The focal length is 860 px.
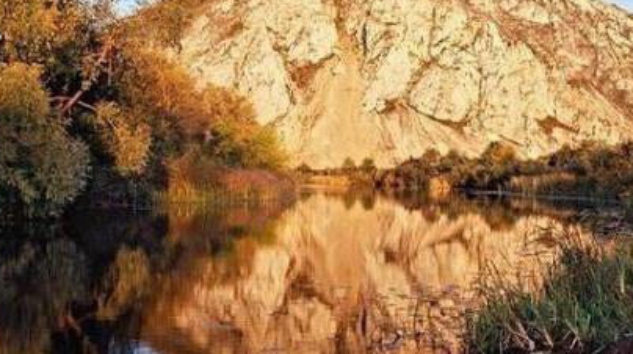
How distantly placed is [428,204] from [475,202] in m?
4.40

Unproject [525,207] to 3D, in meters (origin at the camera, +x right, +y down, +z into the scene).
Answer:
(12.84, 1.86, 51.79)

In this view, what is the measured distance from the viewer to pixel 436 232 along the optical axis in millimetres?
32177

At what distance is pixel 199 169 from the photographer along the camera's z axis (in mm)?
49805

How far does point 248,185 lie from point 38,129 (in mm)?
24502

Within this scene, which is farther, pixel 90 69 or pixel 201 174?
pixel 201 174

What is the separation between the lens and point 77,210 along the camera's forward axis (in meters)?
40.3

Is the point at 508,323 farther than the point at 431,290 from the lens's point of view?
No

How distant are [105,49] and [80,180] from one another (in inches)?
272

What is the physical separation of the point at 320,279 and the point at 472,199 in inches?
1967

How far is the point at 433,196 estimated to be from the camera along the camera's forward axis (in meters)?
76.4

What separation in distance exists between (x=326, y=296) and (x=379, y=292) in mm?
1136

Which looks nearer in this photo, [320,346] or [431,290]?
[320,346]

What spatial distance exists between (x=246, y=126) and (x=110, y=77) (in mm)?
24676

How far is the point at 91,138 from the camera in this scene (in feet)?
128

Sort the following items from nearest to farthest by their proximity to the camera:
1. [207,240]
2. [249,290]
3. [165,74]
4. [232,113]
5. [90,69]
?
[249,290] → [207,240] → [90,69] → [165,74] → [232,113]

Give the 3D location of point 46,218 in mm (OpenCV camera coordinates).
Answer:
(-10179, 1605, 33605)

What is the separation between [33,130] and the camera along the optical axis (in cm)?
3010

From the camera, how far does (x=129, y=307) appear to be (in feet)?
50.0

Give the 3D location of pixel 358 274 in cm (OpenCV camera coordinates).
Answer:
(97, 229, 2000)

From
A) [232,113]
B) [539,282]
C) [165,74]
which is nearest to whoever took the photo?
[539,282]

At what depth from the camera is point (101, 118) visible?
36061 mm

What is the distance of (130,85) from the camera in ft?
137
